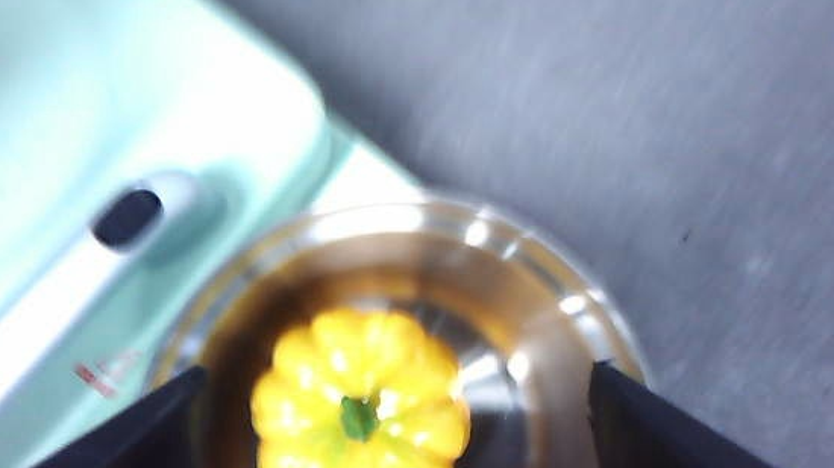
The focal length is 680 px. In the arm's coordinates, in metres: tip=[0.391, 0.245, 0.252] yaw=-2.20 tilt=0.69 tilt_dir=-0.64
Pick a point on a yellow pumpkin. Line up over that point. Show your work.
Yellow pumpkin: pixel (358, 421)
Spot straight below the gripper: (393, 416)
Error right in the picture ~ -0.012 m
Error up in the picture ~ -0.002 m
Picture right, in the arm's axes = (cos(yaw), sin(yaw)) = (cos(-2.20), sin(-2.20)) = (-0.589, -0.808)
Picture up, in the arm's axes = (-sin(yaw), cos(yaw)) = (0.808, -0.589)
Move = error right * picture right + error up * picture up = -0.012 * (-0.589, -0.808) + (-0.002) * (0.808, -0.589) = (0.005, 0.011) m
New position = tip + move = (0.391, 0.245) + (0.005, 0.011) = (0.396, 0.256) m
Length of the move = sqrt(0.005**2 + 0.011**2) = 0.012 m
Already lined up (within 0.02 m)? 0.012 < 0.02, so yes
